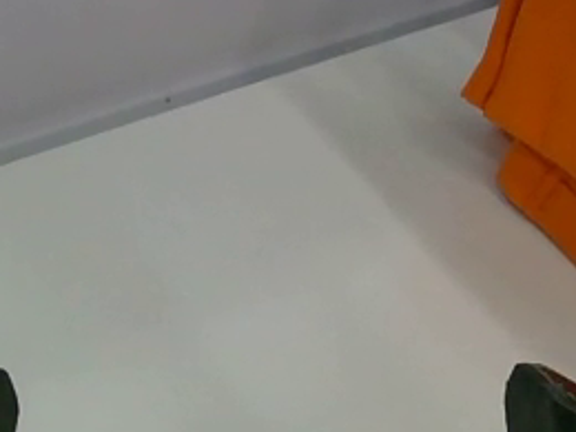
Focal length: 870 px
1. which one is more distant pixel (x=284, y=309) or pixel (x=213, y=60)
Ranking pixel (x=284, y=309) and pixel (x=213, y=60) by depth, the farther comes out as pixel (x=213, y=60).
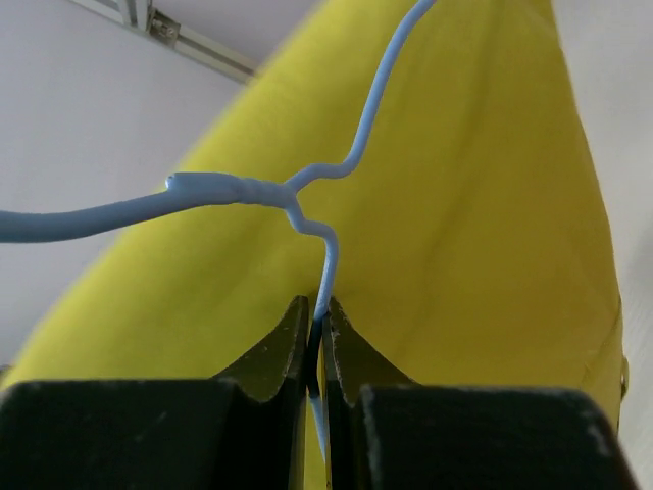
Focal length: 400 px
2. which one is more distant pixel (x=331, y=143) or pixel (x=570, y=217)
Ranking pixel (x=331, y=143) and pixel (x=570, y=217) by depth, the farther comes out as pixel (x=570, y=217).
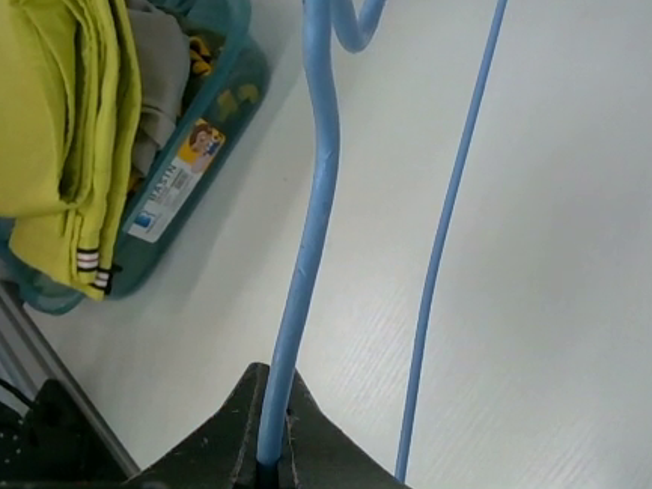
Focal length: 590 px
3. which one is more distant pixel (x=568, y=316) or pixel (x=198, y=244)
Ranking pixel (x=568, y=316) and pixel (x=198, y=244) by depth, the farther comes out as pixel (x=198, y=244).
